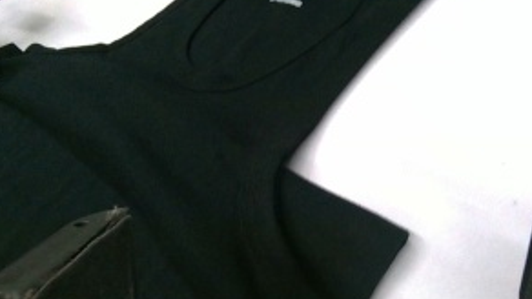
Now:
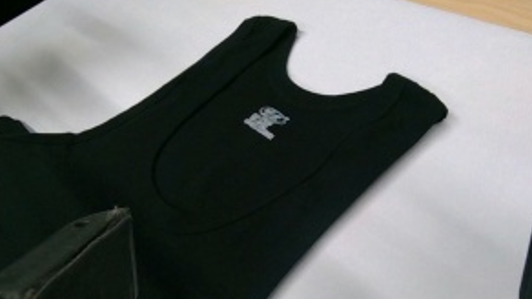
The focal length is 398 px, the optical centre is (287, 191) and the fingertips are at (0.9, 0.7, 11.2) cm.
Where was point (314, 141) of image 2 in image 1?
out of view
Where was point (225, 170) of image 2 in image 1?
[258, 38]
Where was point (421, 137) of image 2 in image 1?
out of view
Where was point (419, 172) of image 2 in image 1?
out of view
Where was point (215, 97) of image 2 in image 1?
out of view
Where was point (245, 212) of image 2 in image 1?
[284, 63]
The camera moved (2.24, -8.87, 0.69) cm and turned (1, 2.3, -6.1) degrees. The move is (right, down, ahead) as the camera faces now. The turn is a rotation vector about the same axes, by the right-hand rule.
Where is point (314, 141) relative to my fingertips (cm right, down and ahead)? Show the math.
In image 1: out of view, so can't triangulate
Estimated depth ~ 26.2 cm
Right of the camera = (x - centre x) * depth / focal length = (314 - 287) * 26.2 / 398 = 1.8 cm
Down from the camera = (y - centre y) * depth / focal length = (141 - 191) * 26.2 / 398 = -3.3 cm
Offset = (right, down, depth) - fingertips = (1.8, -3.3, 26.2) - (0.9, 0.7, 11.2) = (0.9, -4.0, 15.0) cm
Is that point where the fingertips would close? no
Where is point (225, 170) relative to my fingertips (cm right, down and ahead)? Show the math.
In image 1: (258, 38)
Lens distortion: small
Corrected for the turn = (258, 38) rotated by (-1, -2.3, 6.1) degrees = (258, 42)
Disparity in y = 42 - 170 = -128 px
Pixels from centre = 42 - 191 = -149 px
Depth = (focal length * move down - pixels from centre * move ahead) / disparity = (398 * (-8.87) - (-149) * 0.69) / (-128) = (-3530.26 - (-102.81)) / (-128) = -3427.45 / (-128) = 26.8 cm
Right of the camera = (x - centre x) * depth / focal length = (225 - 287) * 26.8 / 398 = -4.2 cm
Down from the camera = (y - centre y) * depth / focal length = (170 - 191) * 26.8 / 398 = -1.4 cm
Offset = (right, down, depth) - fingertips = (-4.2, -1.4, 26.8) - (0.9, 0.7, 11.2) = (-5.1, -2.1, 15.6) cm
Is that point where the fingertips would close? no
